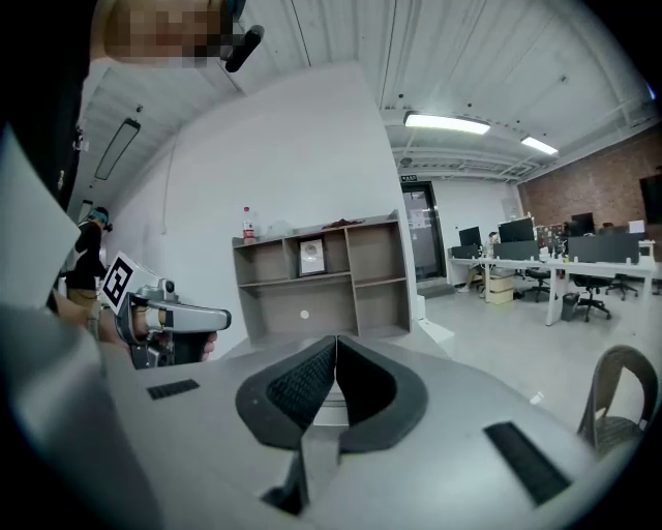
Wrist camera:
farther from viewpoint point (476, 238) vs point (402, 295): Point (476, 238).
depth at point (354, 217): 847 mm.
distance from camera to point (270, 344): 787 mm.
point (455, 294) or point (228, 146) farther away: Point (455, 294).
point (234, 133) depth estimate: 927 mm.
